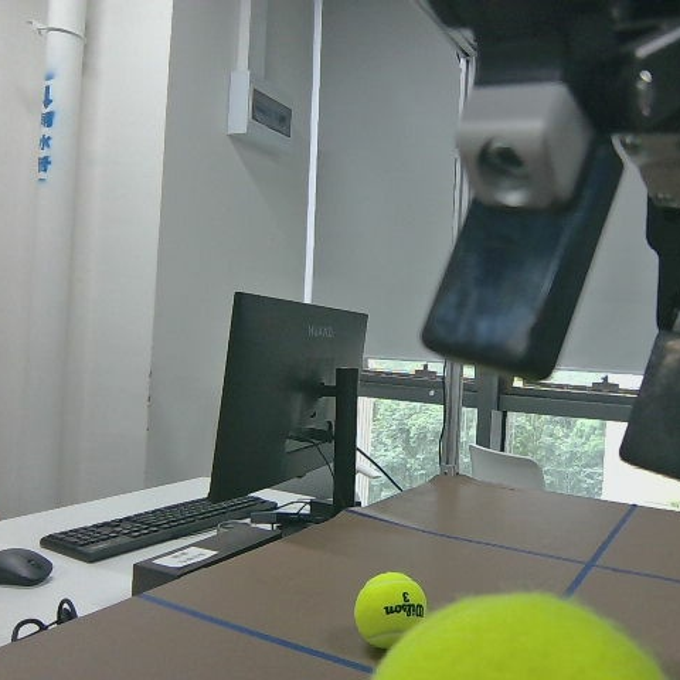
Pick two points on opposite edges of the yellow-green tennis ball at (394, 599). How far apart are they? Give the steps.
True span ≈ 6.7 cm
Edge pixels: (359, 631), (415, 582)
Span in the image = √((415 − 359)² + (631 − 582)²) = 74 px
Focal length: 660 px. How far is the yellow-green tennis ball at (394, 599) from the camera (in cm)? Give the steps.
Distance = focal length × true span ÷ span in the image = 660 × 6.7 ÷ 74 = 59.8 cm
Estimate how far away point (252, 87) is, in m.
2.459
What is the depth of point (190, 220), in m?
2.315
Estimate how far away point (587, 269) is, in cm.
10.4
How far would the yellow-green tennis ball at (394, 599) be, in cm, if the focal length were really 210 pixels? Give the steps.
Distance = focal length × true span ÷ span in the image = 210 × 6.7 ÷ 74 = 19.0 cm
